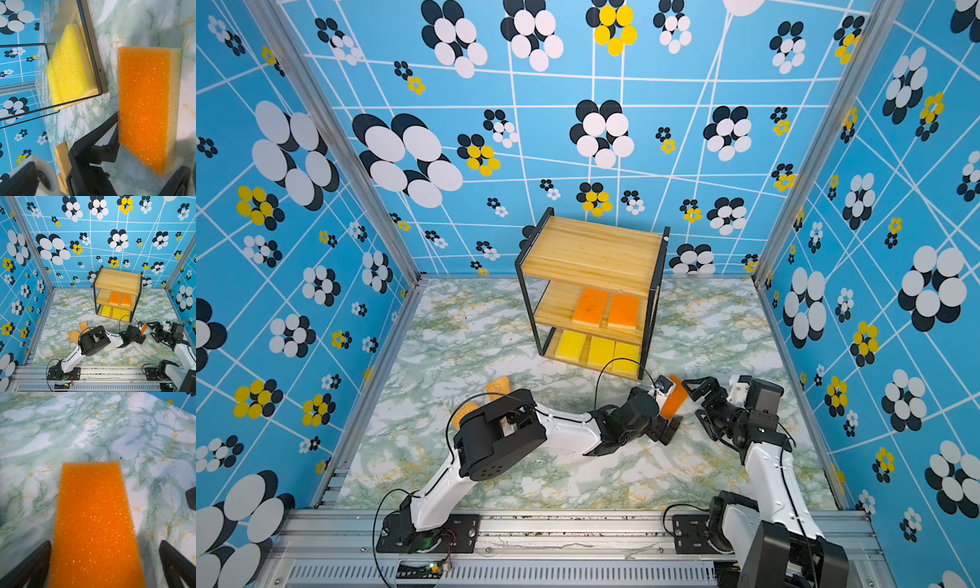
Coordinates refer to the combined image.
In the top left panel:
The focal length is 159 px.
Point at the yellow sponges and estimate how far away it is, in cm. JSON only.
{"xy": [68, 68], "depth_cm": 29.1}
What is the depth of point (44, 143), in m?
0.86
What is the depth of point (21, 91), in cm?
93.2
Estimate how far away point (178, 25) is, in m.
0.14
